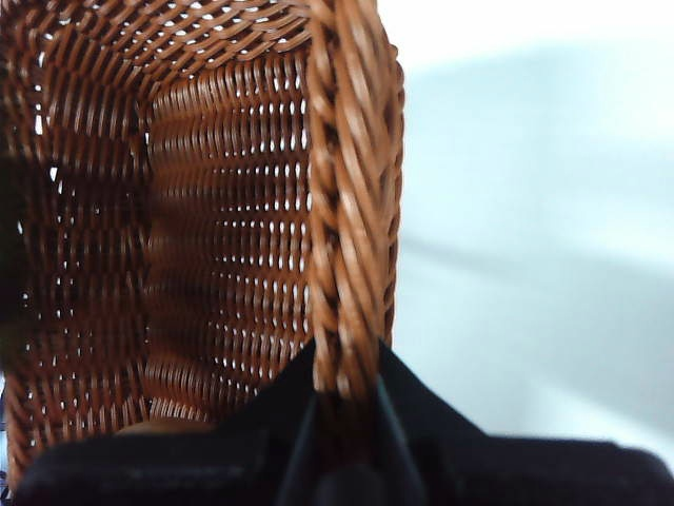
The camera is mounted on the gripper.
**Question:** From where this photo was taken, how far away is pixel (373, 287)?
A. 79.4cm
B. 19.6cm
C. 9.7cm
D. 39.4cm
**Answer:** C.

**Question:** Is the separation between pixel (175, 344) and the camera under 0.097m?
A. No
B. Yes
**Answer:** A.

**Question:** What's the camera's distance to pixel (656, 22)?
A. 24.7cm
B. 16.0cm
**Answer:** A.

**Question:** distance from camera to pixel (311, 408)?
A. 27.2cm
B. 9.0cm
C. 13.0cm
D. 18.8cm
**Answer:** B.

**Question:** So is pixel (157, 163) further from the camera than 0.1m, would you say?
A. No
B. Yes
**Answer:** B.

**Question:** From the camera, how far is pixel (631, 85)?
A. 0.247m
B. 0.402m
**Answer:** A.

